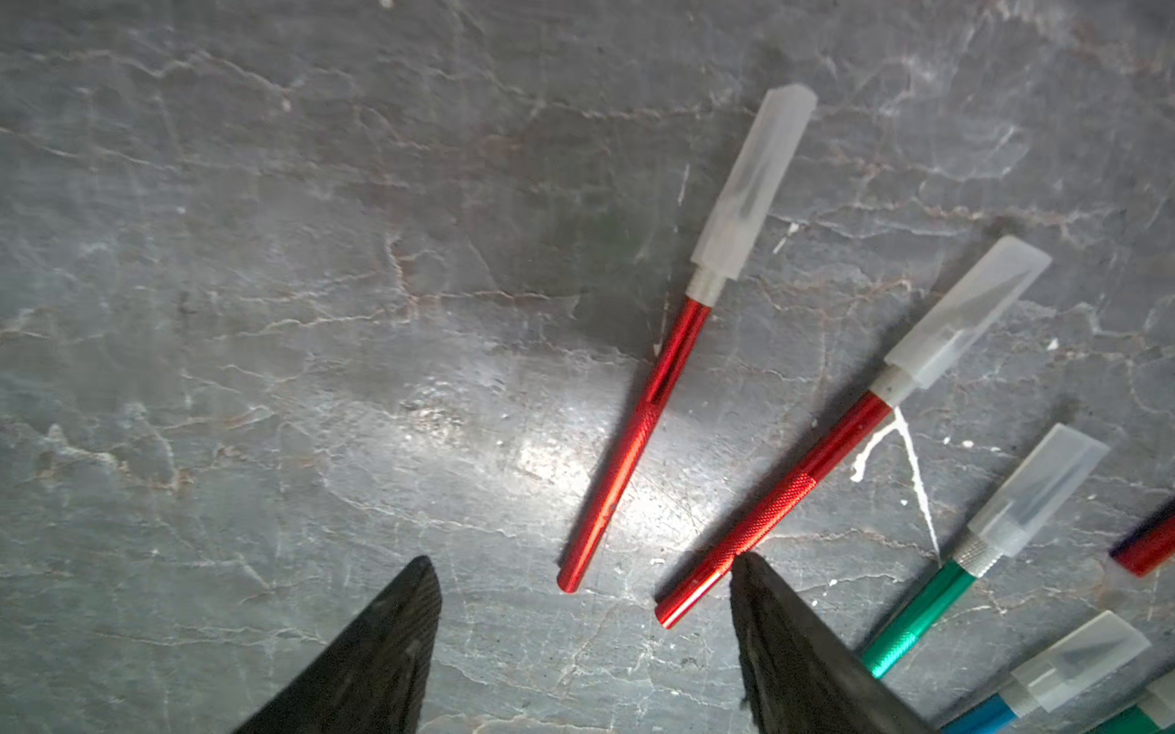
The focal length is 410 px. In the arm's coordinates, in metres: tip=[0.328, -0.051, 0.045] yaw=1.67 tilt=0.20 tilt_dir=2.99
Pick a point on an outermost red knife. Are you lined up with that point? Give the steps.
Outermost red knife: at (636, 438)
Spot straight below the gripper: (581, 495)
Gap right in the image ≈ 0.015 m
Gap up in the image ≈ 0.021 m
Image right, in the arm's axes = (cos(yaw), sin(yaw)) = (cos(1.67), sin(1.67)) = (-0.099, 0.995)
Image up, in the arm's axes = (-sin(yaw), cos(yaw)) = (-0.995, -0.099)
Move = gap right × image right + gap up × image up = 0.015 × (-0.099, 0.995) + 0.021 × (-0.995, -0.099) = (-0.022, 0.013) m
Goal = tip + move = (0.328, -0.051) + (-0.022, 0.013) = (0.306, -0.038) m
Length of the move = √((-0.022)² + 0.013²) = 0.026 m
Lined up (within 0.02 m)? 0.026 ≥ 0.02, so no
